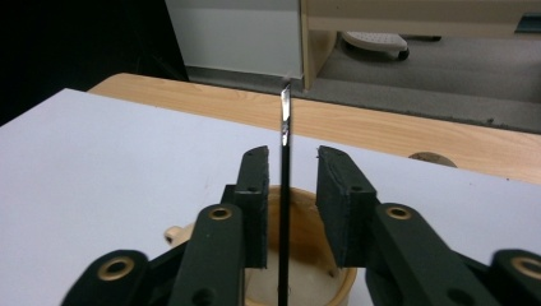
The cup at (x=319, y=282) has a depth from the camera of 0.183 m.
The segment joining pixel (x=304, y=125) and the cup at (x=319, y=282) has a length of 0.200 m.
The nearer to the camera, of pixel (x=162, y=186) and pixel (x=109, y=106), is pixel (x=162, y=186).
The direct distance between pixel (x=419, y=97) and pixel (x=162, y=186) works out to 1.389 m.
Measured from the camera, pixel (x=328, y=138) is 0.321 m away.
Along the camera's viewing axis, pixel (x=412, y=78) is 1.458 m out.
Along the camera's viewing axis, pixel (x=419, y=97) is 1.341 m out.
The estimated depth of pixel (x=313, y=154) from the camera is 0.284 m.
